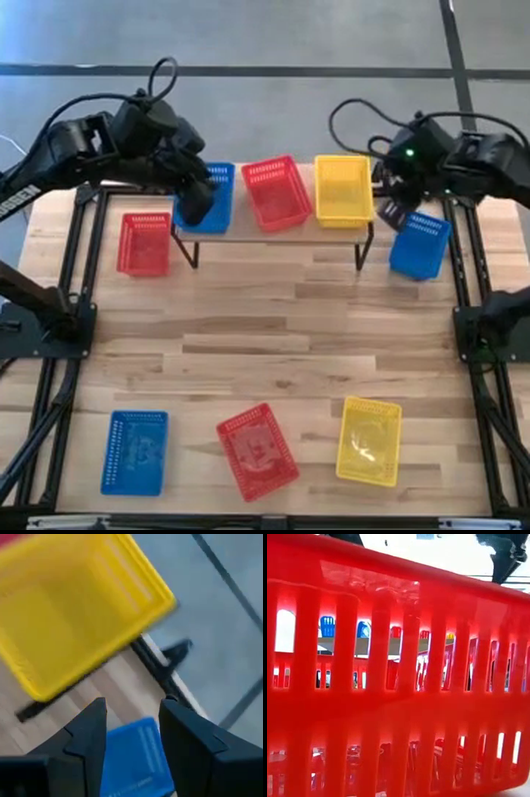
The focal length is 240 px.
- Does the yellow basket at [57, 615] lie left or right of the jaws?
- Pretty sure it's left.
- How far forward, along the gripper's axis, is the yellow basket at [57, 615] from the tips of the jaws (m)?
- Approx. 0.162 meters.
